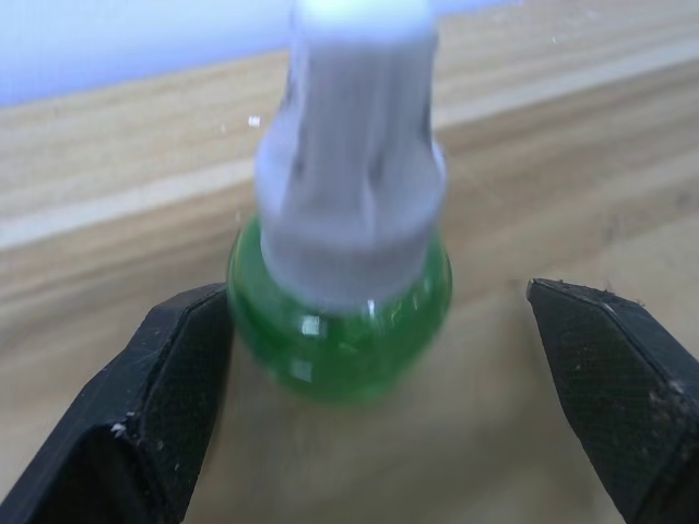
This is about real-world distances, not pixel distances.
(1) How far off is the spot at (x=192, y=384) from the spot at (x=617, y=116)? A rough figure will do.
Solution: 17 centimeters
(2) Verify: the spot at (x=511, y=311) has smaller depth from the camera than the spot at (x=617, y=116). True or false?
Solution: true
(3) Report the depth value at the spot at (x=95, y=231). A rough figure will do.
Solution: 12 centimeters
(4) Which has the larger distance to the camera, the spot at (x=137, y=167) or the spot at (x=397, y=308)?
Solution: the spot at (x=137, y=167)
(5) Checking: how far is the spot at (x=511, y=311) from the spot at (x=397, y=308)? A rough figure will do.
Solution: 5 centimeters
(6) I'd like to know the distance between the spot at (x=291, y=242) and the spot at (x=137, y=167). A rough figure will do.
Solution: 9 centimeters
